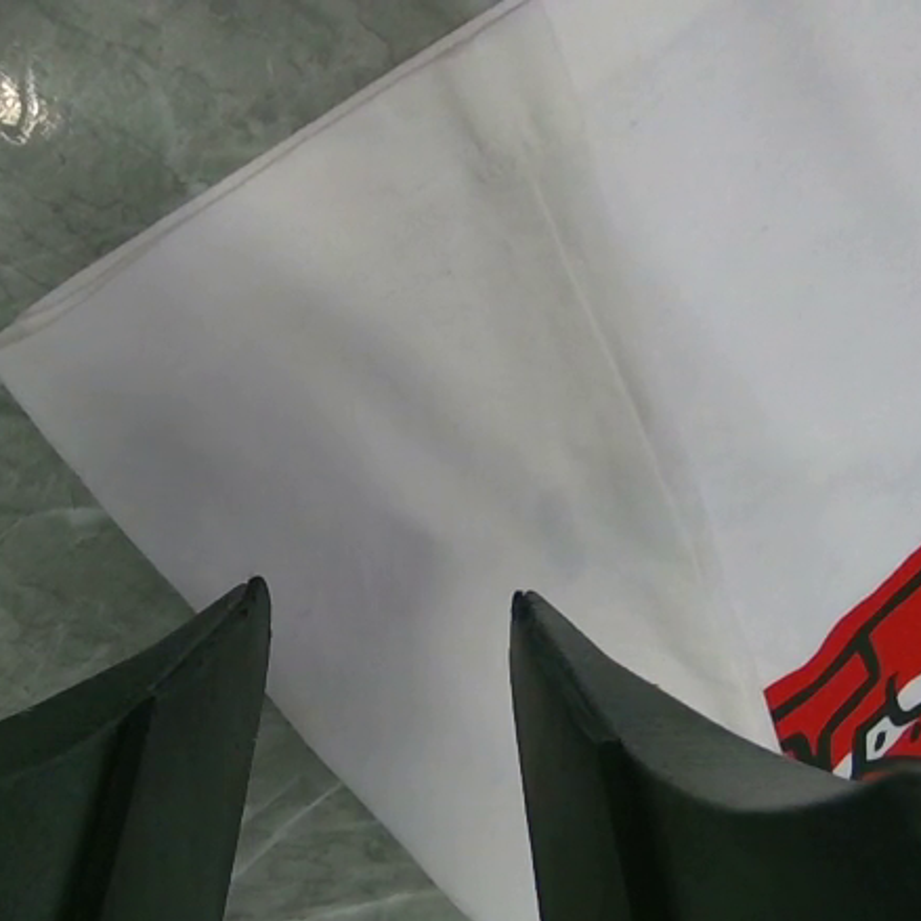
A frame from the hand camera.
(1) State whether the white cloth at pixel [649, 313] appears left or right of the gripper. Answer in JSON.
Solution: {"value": "right"}
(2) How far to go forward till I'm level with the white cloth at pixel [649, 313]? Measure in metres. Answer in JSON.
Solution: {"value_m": 0.090}
